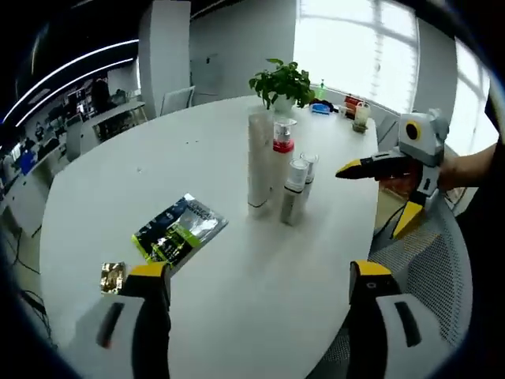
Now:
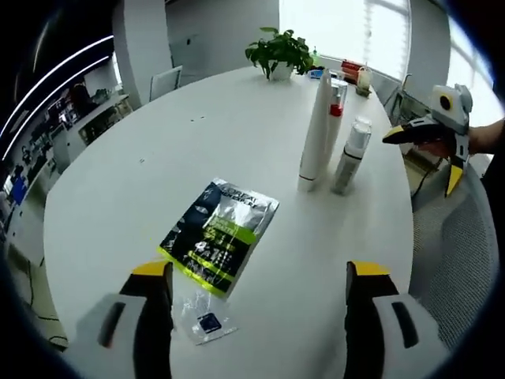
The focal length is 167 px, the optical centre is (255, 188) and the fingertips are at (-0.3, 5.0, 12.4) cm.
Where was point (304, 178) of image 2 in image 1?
[250, 205]
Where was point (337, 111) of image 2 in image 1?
[282, 148]
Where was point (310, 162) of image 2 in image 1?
[253, 191]
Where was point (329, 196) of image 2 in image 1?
[277, 223]
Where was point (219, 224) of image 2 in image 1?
[178, 229]
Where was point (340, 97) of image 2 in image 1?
[289, 135]
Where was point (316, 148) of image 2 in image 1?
[255, 179]
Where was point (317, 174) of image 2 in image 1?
[261, 202]
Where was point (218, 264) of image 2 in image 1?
[168, 256]
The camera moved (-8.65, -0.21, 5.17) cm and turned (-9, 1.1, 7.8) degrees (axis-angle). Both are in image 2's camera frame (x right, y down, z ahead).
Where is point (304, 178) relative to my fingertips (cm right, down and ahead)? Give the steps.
Same point in image 1: (250, 205)
Lens distortion: small
With the camera's turn undone = (250, 205) rotated by (9, -1.1, -7.8) degrees = (247, 180)
Parallax in x = 247 − 304 = -57 px
Pixels from centre = 247 − 255 = -8 px
Depth = (focal length × move right − pixels from centre × move ahead) / parallax = (167 × (-8.65) − (-8) × 5.17) / (-57) = (-1444.55 − (-41.36)) / (-57) = -1403.19 / (-57) = 24.6 cm
Right of the camera ≈ 7.4 cm
Down from the camera ≈ -1.5 cm
From the fingertips = (right, down, depth) − fingertips = (7.4, -1.5, 24.6) − (-0.3, 5.0, 12.4) = (7.7, -6.5, 12.2) cm
Would the fingertips close on that exact spot? no
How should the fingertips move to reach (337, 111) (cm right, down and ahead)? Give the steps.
Same point in image 1: (282, 148)
Lens distortion: too large to triangulate
Depth ≈ 19.6 cm
Right of the camera ≈ 11.5 cm
Down from the camera ≈ -10.8 cm
From the fingertips = (right, down, depth) − fingertips = (11.5, -10.8, 19.6) − (-0.3, 5.0, 12.4) = (11.8, -15.8, 7.2) cm
Would the fingertips close on that exact spot? no
